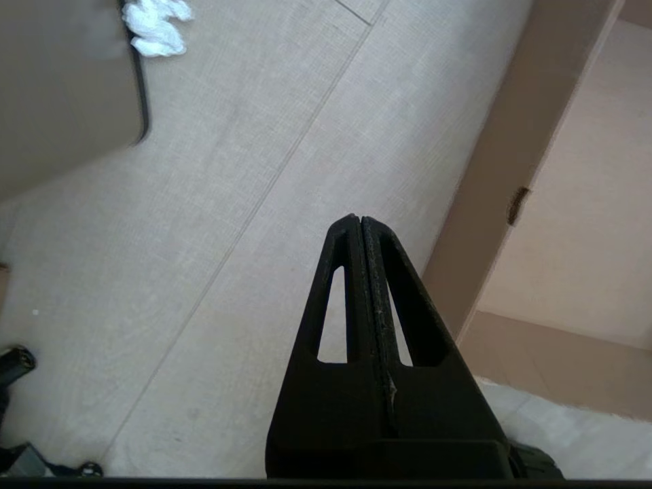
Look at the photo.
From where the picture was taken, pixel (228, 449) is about 22.9 inches away.
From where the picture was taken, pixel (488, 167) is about 15.2 inches away.
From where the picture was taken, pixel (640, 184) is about 17.5 inches away.
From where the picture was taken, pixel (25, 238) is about 18.4 inches away.
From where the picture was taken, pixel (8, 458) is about 22.4 inches away.
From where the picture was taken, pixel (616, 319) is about 19.8 inches away.
